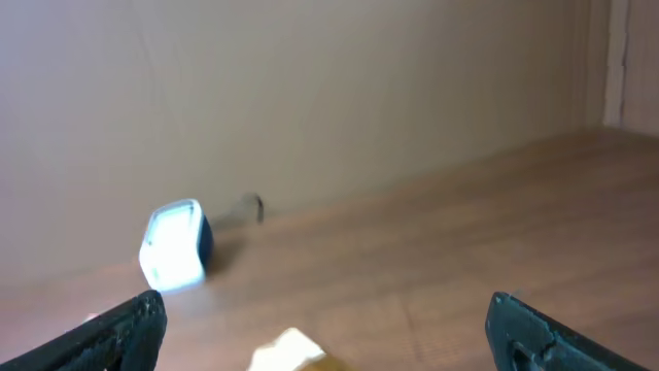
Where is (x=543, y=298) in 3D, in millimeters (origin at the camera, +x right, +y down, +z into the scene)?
(205, 108, 313)

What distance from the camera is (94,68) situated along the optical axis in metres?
0.549

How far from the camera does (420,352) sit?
29.8cm

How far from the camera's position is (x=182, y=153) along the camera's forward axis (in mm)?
608

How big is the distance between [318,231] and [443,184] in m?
0.231

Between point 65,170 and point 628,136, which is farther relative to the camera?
point 65,170

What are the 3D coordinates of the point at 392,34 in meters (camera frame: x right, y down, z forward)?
(0.112, -0.252, 0.560)

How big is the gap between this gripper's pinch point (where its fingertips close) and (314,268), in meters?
0.375

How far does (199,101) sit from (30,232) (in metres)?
0.430

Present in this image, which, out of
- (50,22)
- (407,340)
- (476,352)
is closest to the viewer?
(476,352)

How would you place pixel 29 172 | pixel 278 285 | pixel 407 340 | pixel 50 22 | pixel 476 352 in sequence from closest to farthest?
1. pixel 476 352
2. pixel 407 340
3. pixel 278 285
4. pixel 50 22
5. pixel 29 172

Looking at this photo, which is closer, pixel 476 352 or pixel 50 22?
pixel 476 352

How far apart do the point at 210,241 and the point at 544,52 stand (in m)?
0.672

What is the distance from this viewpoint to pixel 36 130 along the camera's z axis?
0.578 m

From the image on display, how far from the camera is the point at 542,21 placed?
1.857 feet

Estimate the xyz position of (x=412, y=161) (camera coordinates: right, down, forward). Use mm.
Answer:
(165, -44, 640)

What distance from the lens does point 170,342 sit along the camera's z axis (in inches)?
15.88

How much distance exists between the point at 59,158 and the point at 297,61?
46.3 centimetres

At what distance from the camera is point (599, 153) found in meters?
0.531

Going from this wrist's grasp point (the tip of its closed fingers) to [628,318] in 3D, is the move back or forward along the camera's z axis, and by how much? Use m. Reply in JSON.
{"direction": "forward", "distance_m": 0.179}

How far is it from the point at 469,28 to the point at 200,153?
0.519m

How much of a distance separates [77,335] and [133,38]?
60.2 cm

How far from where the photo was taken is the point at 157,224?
555 mm

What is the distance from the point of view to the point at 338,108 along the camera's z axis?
1.959ft

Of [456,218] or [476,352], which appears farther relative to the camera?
[456,218]

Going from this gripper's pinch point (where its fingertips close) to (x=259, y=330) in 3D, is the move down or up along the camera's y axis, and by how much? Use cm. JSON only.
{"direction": "down", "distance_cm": 13.2}

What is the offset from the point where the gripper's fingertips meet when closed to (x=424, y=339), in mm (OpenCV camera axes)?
(92, 110, 215)
